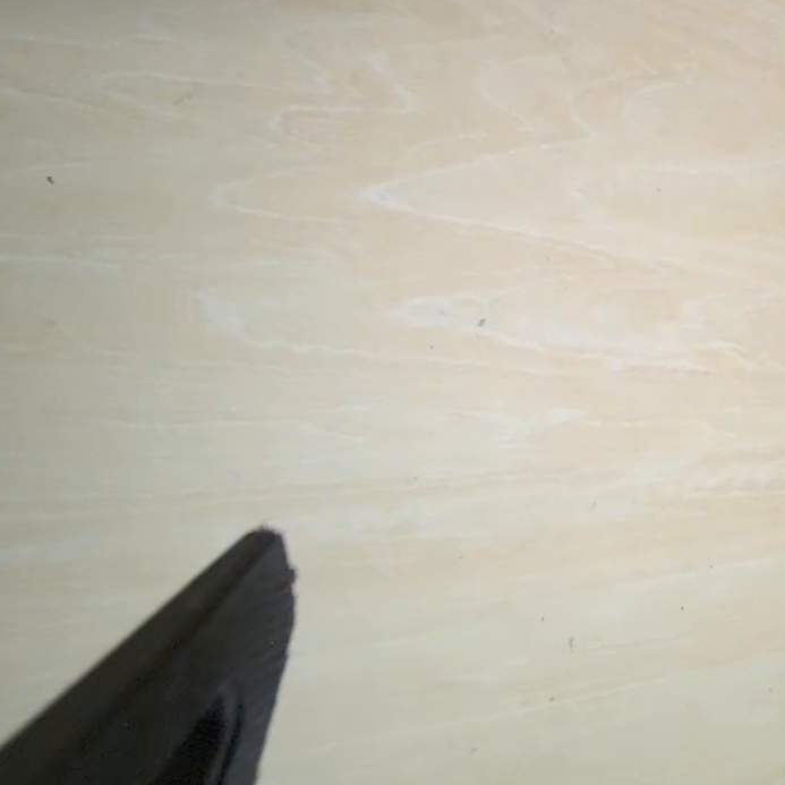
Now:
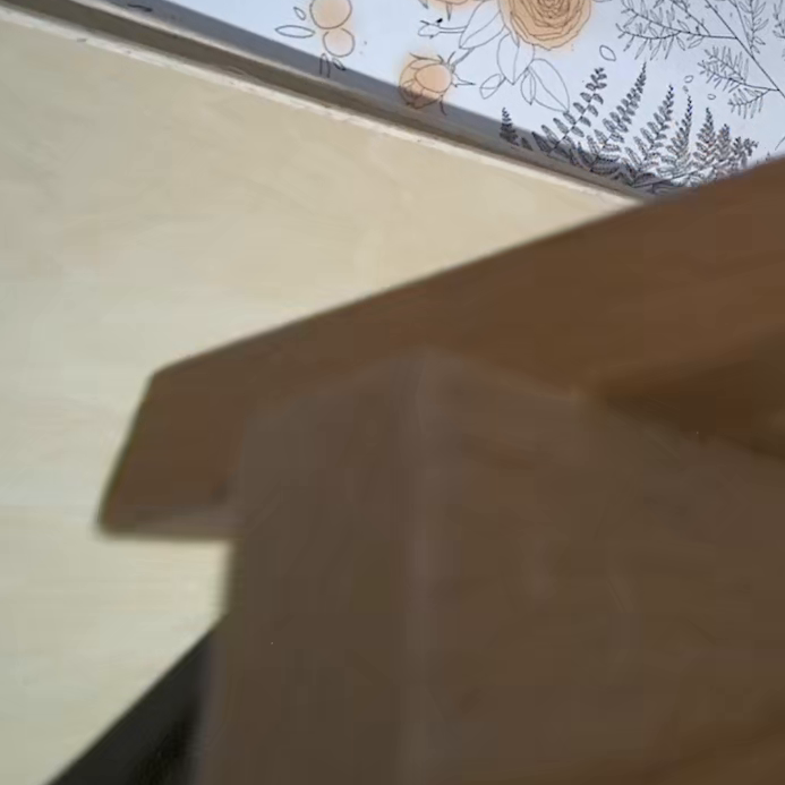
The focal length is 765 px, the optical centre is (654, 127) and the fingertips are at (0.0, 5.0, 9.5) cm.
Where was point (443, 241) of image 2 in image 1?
out of view
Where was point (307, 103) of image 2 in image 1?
out of view
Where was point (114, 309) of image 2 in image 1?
[623, 165]
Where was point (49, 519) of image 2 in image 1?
[596, 358]
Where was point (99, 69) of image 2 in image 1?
out of view
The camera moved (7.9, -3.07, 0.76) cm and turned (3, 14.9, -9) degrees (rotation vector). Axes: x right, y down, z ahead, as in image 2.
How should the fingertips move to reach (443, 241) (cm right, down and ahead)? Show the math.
Same point in image 1: out of view, so can't triangulate
Depth by eye ≈ 27.0 cm
Right of the camera ≈ -7.5 cm
Down from the camera ≈ 3.8 cm
Offset = (right, down, depth) - fingertips = (-7.5, 3.8, 27.0) - (0.0, 5.0, 9.5) = (-7.5, -1.2, 17.5) cm
If I closed now, would that point be between the fingertips? no
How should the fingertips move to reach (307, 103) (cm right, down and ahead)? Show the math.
Same point in image 1: out of view, so can't triangulate
Depth by eye ≈ 23.3 cm
Right of the camera = (x - centre x) · depth / focal length = (307 - 654) · 23.3 / 765 = -10.6 cm
Down from the camera = (y - centre y) · depth / focal length = (103 - 127) · 23.3 / 765 = -0.7 cm
Offset = (right, down, depth) - fingertips = (-10.6, -0.7, 23.3) - (0.0, 5.0, 9.5) = (-10.6, -5.7, 13.8) cm
If I closed now, would that point be between the fingertips? no
